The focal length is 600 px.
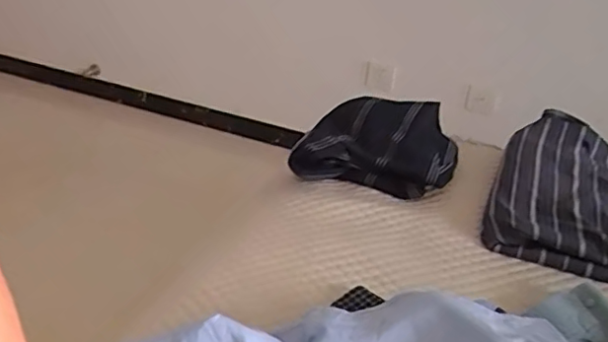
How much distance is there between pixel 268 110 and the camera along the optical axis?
2252 mm

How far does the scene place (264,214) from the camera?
0.949 meters

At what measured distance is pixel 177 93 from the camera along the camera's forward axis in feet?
7.711

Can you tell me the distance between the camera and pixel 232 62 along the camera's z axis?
7.392ft

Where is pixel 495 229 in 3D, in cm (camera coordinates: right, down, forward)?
(28.4, 8.6, 87.5)

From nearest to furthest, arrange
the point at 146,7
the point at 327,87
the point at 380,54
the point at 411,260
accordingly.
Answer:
1. the point at 411,260
2. the point at 380,54
3. the point at 327,87
4. the point at 146,7

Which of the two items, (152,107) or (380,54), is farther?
(152,107)

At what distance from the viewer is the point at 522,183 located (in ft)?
3.086

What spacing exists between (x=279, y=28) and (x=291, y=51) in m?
0.088

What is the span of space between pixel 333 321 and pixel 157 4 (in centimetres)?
192.9

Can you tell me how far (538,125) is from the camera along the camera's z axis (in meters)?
1.085

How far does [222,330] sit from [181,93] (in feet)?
6.188

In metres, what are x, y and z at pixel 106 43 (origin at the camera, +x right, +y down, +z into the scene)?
(-0.753, -0.484, 2.340)

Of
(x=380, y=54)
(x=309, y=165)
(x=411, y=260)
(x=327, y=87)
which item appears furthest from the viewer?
(x=327, y=87)

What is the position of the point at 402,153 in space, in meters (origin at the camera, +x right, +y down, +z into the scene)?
(0.169, -0.030, 1.027)

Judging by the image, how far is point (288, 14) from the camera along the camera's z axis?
1.994 m

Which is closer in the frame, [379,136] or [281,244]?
[281,244]

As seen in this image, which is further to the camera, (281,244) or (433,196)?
(433,196)

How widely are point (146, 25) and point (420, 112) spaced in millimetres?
1555

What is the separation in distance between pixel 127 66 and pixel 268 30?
2.042 ft

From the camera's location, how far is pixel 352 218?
924 mm

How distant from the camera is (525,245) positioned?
2.814 ft

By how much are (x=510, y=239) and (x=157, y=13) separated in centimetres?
180.4
